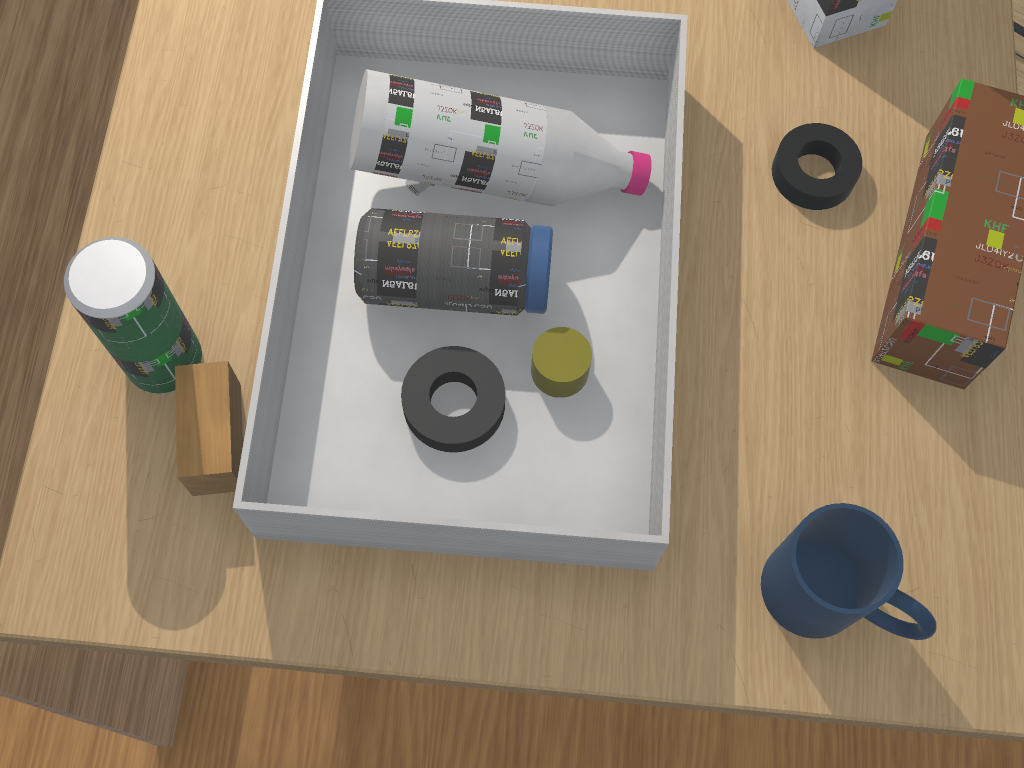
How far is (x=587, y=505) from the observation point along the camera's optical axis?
2.655 feet

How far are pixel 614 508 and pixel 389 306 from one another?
0.692 ft

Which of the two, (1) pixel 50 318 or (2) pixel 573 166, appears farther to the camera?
(1) pixel 50 318

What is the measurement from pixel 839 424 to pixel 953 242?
0.461ft

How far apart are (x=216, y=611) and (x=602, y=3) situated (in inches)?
21.27

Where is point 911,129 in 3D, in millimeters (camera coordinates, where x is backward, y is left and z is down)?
(-920, -299, -191)

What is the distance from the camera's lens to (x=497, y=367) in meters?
0.84

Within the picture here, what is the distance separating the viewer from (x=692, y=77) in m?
0.93

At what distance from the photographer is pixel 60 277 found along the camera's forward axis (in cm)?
107.9

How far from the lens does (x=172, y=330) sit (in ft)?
2.53

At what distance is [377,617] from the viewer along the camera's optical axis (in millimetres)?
784

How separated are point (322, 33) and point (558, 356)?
0.29 meters

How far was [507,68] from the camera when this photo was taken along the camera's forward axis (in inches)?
36.62

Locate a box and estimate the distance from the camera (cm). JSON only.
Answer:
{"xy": [960, 242], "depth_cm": 80.1}

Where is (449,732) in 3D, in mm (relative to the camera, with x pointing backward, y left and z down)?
(-1600, 81, 454)

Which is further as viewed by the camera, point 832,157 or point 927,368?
point 832,157

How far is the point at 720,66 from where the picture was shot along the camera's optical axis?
937mm

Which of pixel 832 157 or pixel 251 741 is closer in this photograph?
pixel 832 157
